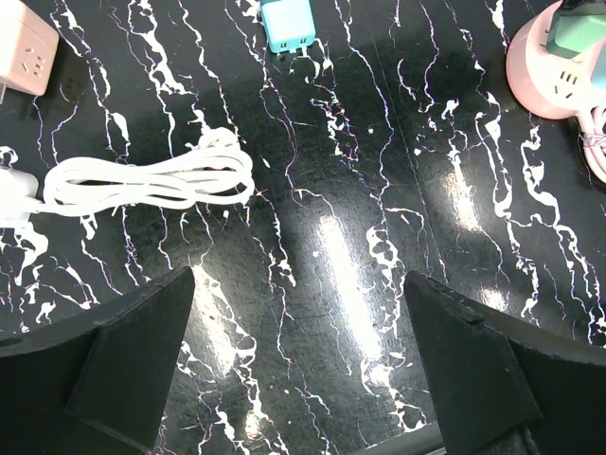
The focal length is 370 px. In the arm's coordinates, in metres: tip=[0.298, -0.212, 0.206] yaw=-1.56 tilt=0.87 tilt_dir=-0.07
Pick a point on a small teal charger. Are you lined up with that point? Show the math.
Small teal charger: at (288, 26)
Spot straight below the gripper: (282, 251)
Offset right in the image ~ 0.003 m
Offset up in the image ~ 0.193 m
Image right, in the arm's axes = (cos(yaw), sin(yaw)) = (cos(-1.56), sin(-1.56)) = (0.011, -1.000)
Image up, in the arm's axes = (-sin(yaw), cos(yaw)) = (1.000, 0.011)
Move = offset right * image right + offset up * image up = 0.003 * (0.011, -1.000) + 0.193 * (1.000, 0.011) = (0.193, -0.001) m
Goal = tip + move = (0.298, -0.212) + (0.193, -0.001) = (0.491, -0.213) m
Distance to move = sqrt(0.193**2 + (-0.001)**2) = 0.193 m
Lined up (within 0.02 m)? 0.193 >= 0.02, so no
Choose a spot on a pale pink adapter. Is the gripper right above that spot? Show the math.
Pale pink adapter: at (24, 57)
Spot straight below the gripper: (282, 251)
Offset right in the image ~ -0.202 m
Offset up in the image ~ 0.151 m
Image right, in the arm's axes = (cos(yaw), sin(yaw)) = (cos(-1.56), sin(-1.56)) = (0.011, -1.000)
Image up, in the arm's axes = (-sin(yaw), cos(yaw)) = (1.000, 0.011)
Move = offset right * image right + offset up * image up = -0.202 * (0.011, -1.000) + 0.151 * (1.000, 0.011) = (0.149, 0.204) m
Goal = tip + move = (0.298, -0.212) + (0.149, 0.204) = (0.447, -0.008) m
Distance to move = sqrt(0.149**2 + 0.204**2) = 0.253 m
Lined up (within 0.02 m)? 0.253 >= 0.02, so no
